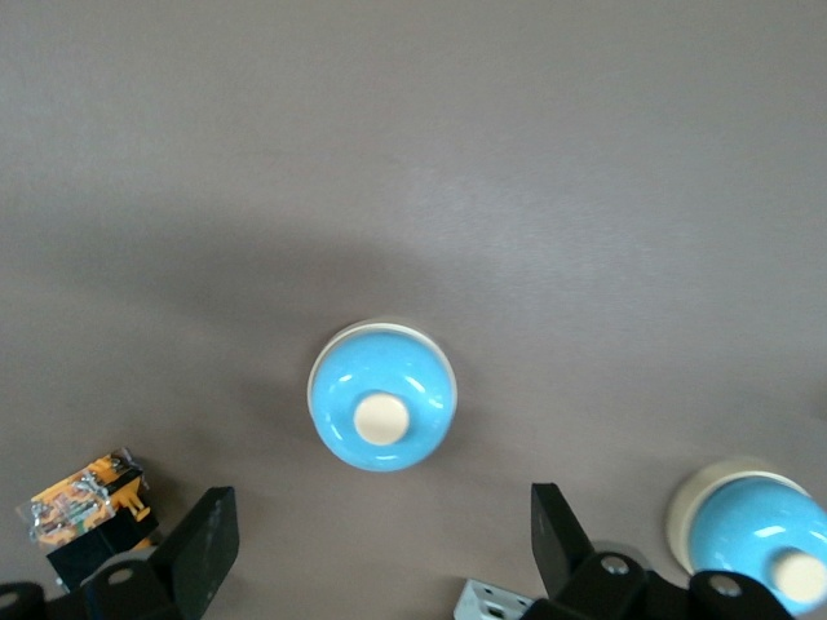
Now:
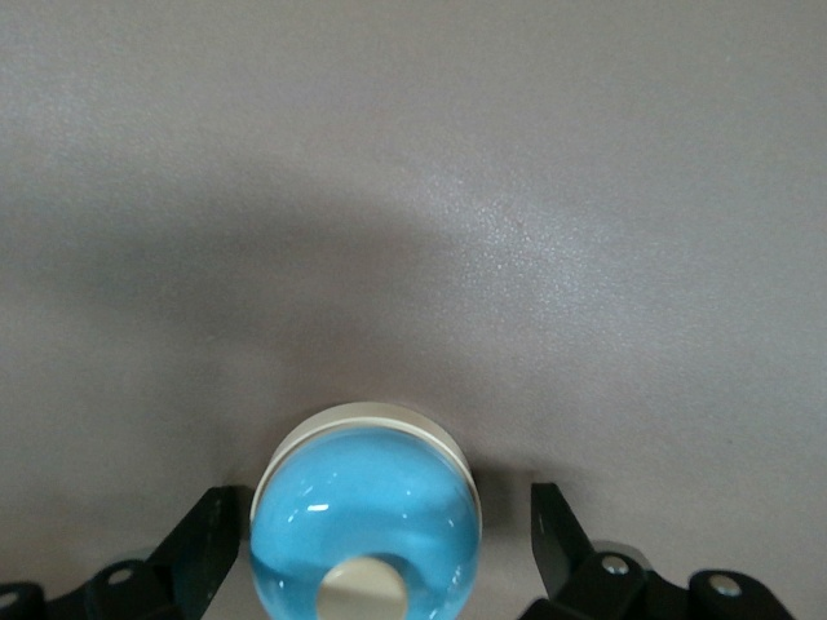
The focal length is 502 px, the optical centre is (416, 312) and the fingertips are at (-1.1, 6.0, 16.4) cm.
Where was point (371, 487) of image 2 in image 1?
[381, 361]
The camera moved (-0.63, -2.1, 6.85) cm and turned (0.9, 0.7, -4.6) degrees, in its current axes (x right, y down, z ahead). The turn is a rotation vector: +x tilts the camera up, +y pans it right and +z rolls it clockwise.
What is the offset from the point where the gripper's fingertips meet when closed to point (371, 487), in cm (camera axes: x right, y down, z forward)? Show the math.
In image 1: (381, 361)
Lens distortion: small
Without the rotation = (381, 361) rotated by (-0.9, -0.7, 4.6) degrees = (371, 366)
Shift in y = 366 - 487 = -121 px
Pixels from centre = 366 - 312 = 54 px
Depth = (focal length × move down - pixels from centre × move ahead) / shift = (502 × (-2.1) - 54 × 6.85) / (-121) = (-1054.2 - 369.9) / (-121) = -1424.1 / (-121) = 11.8 cm
Right of the camera = (x - centre x) × depth / focal length = (371 - 416) × 11.8 / 502 = -1.1 cm
Down from the camera = (y - centre y) × depth / focal length = (487 - 312) × 11.8 / 502 = 4.1 cm
Offset = (right, down, depth) - fingertips = (-1.1, 4.1, 11.8) - (-1.1, 6.0, 16.4) = (0.0, -1.9, -4.6) cm
Would closing now pinch that exact spot? no
